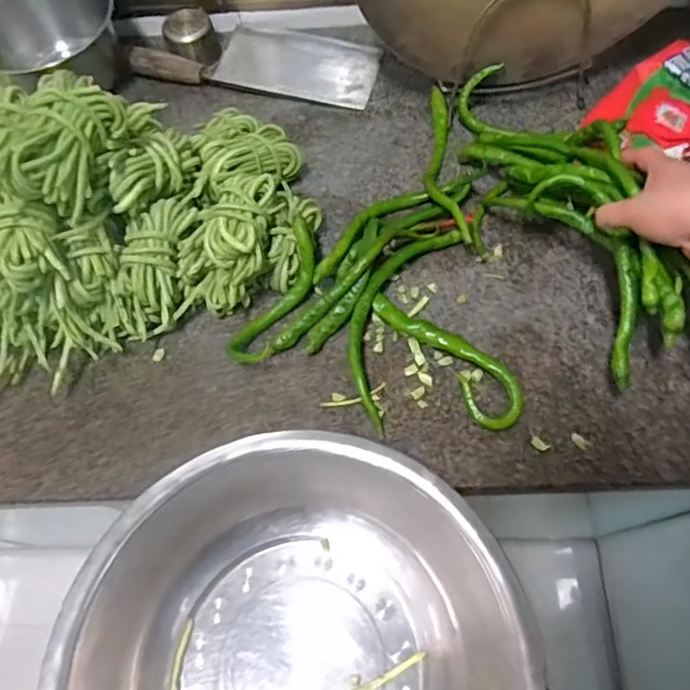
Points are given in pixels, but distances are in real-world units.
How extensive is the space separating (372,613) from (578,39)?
24.18 inches

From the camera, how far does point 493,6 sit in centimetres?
55.6

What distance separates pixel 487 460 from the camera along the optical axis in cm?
48.3

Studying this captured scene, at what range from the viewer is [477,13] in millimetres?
557

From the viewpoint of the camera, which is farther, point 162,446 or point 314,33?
point 314,33

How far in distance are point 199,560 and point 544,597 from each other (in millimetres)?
920

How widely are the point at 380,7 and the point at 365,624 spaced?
1.836ft

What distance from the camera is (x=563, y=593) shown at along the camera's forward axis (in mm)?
1122

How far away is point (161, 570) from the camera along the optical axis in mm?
433

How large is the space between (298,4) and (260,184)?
0.36 m

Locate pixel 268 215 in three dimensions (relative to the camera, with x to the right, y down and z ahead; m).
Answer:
(-0.072, -0.121, 0.515)

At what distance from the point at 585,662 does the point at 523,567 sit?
19.6cm

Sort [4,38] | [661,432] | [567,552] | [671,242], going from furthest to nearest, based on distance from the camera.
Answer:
[567,552], [4,38], [661,432], [671,242]

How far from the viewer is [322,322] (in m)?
0.53

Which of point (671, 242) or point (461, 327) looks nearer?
point (671, 242)

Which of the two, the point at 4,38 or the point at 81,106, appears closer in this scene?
the point at 81,106

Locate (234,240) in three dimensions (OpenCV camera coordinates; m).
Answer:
(-0.098, -0.093, 0.489)

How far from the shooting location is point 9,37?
64.0 cm

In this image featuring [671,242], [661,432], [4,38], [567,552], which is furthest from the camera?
[567,552]

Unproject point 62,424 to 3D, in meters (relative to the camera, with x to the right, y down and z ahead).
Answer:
(-0.264, 0.074, 0.515)

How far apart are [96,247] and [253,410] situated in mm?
203

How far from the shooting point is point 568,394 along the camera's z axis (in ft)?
1.65

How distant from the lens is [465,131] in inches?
24.98
